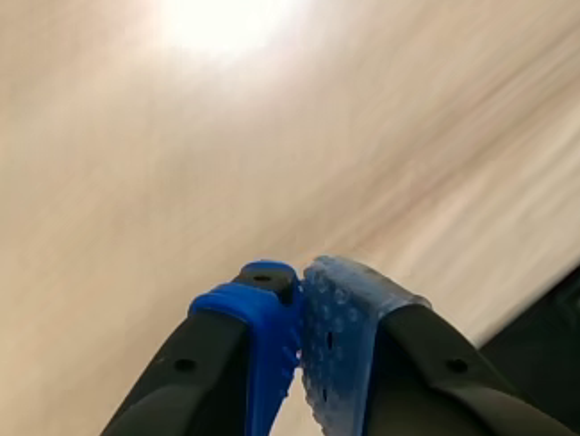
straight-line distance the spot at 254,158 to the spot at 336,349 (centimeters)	8.9
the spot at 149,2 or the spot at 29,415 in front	spot at 29,415
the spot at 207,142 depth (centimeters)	19.2
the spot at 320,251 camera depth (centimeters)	19.1
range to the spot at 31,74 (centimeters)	18.9
